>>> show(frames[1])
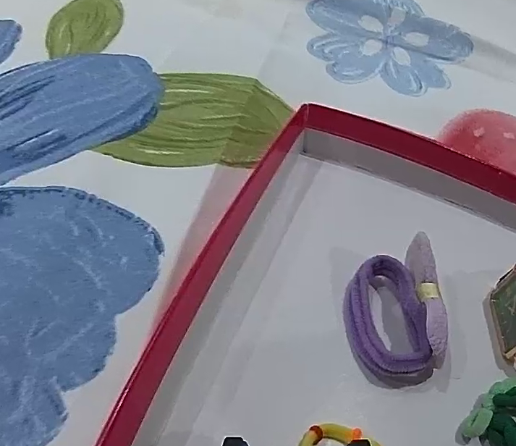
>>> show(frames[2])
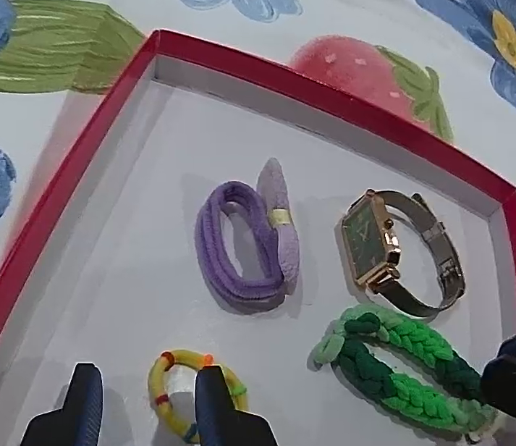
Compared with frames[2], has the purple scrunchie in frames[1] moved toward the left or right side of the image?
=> right
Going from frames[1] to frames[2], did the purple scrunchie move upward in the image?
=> yes
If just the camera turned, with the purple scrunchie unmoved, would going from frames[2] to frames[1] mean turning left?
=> yes
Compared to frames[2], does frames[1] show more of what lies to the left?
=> yes
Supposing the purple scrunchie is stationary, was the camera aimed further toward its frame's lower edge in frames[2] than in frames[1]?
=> yes
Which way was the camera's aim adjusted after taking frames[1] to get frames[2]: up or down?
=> down
